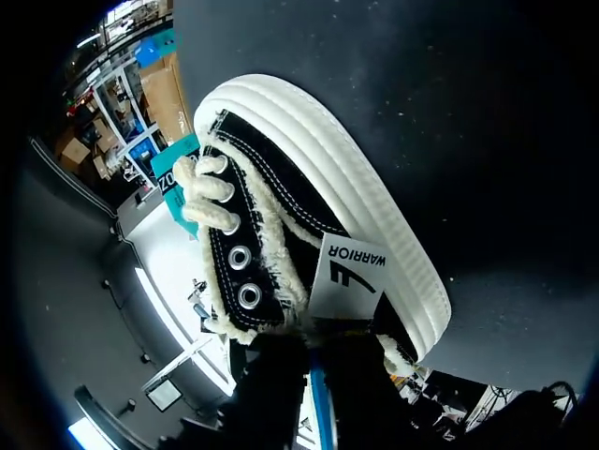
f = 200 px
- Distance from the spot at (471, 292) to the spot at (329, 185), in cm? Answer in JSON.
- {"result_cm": 10.1}
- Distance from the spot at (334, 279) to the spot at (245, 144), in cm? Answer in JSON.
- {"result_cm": 7.9}
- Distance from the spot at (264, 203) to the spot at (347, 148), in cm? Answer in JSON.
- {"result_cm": 4.8}
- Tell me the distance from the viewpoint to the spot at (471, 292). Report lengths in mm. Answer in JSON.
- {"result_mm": 84}
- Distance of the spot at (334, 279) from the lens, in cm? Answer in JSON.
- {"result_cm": 8.1}
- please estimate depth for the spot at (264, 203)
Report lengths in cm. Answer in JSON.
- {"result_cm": 8.8}
